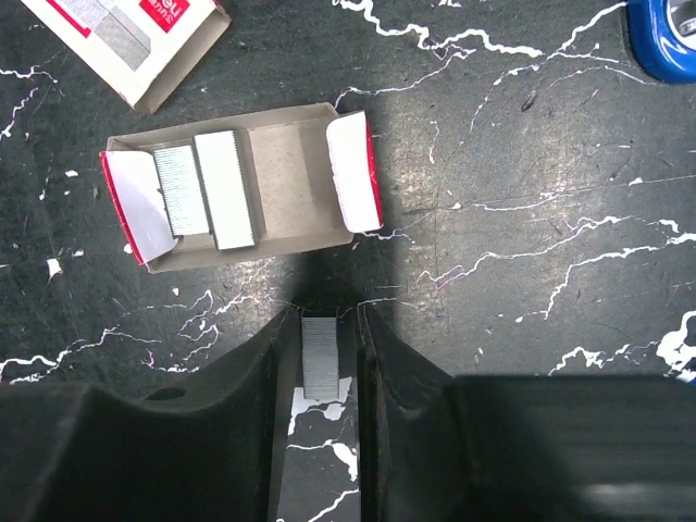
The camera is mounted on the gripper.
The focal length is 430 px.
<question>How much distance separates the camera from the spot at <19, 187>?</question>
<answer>14.1cm</answer>
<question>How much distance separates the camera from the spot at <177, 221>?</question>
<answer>13.5cm</answer>
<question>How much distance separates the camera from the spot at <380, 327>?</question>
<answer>11.6cm</answer>
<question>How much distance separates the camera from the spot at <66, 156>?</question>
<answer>13.8cm</answer>
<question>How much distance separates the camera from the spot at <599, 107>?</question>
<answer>13.3cm</answer>
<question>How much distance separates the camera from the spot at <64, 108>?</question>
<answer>13.4cm</answer>
